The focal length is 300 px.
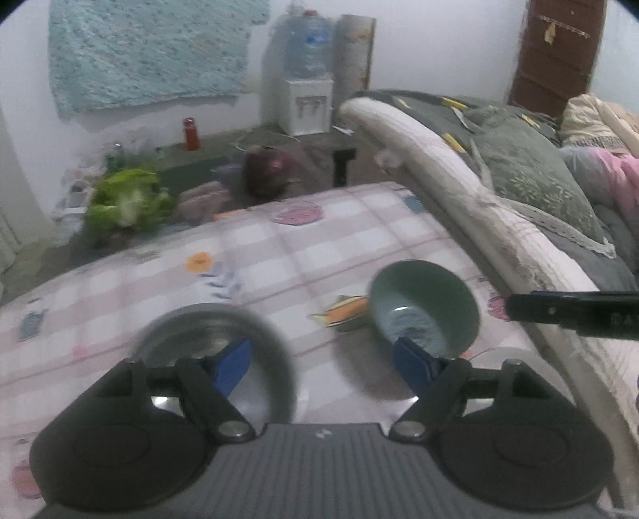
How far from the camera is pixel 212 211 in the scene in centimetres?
51.3

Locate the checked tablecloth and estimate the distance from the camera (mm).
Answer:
(319, 248), 386 mm

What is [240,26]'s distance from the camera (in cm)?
123.7

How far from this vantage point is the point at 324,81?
4.836ft

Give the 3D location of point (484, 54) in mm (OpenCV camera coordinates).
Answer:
(1396, -1857, 1743)

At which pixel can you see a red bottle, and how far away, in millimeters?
(190, 133), 1499 millimeters

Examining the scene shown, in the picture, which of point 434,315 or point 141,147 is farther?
point 141,147

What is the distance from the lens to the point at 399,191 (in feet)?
1.614

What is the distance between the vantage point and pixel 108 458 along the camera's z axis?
0.130 feet

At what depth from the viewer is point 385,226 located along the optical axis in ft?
1.385

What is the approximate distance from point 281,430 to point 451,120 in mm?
797

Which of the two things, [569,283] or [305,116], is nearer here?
[569,283]

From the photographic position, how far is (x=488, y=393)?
0.079 metres

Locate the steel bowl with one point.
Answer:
(215,343)

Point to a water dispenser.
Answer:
(307, 80)

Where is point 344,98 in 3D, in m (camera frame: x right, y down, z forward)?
(0.147, -1.113, 1.672)

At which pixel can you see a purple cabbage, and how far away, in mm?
(267, 168), 494 mm

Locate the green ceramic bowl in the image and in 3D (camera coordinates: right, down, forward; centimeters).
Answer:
(423,307), at (11.1, 3.9, 31.1)

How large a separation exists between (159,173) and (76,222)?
1.002m

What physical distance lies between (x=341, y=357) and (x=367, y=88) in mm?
1910

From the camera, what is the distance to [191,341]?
255 mm

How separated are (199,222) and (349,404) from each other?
1.302 feet
